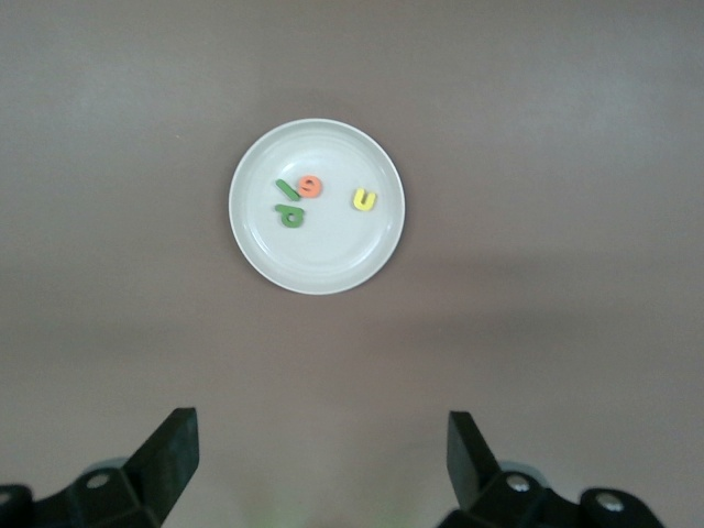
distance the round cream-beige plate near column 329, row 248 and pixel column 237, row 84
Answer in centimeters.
21.0 cm.
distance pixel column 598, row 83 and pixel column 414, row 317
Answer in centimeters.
35.2 cm.
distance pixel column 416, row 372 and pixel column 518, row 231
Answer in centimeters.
22.3 cm.
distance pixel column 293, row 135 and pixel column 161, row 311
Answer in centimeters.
26.9 cm.
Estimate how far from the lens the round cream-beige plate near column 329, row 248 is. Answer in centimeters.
51.4 cm.
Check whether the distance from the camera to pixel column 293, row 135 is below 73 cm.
Yes.
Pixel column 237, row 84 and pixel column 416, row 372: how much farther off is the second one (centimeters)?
9.4 cm.
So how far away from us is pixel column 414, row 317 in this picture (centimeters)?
54.4 cm.
